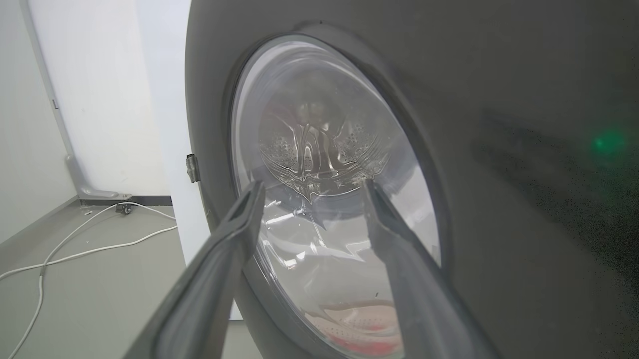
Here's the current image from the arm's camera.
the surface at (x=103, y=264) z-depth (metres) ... 0.792
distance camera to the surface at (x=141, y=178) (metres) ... 1.061
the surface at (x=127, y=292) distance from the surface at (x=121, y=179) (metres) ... 0.567
